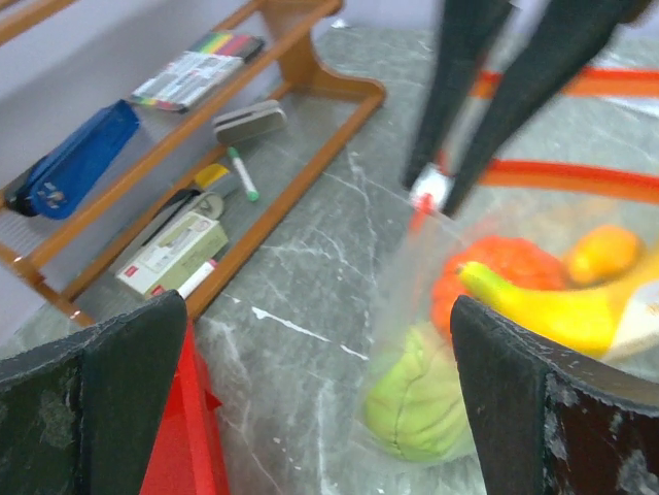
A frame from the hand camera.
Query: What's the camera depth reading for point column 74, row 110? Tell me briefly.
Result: Somewhere near 55.4cm.
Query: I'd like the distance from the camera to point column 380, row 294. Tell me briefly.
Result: Maybe 45.3cm.
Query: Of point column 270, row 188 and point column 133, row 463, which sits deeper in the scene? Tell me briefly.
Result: That would be point column 270, row 188.
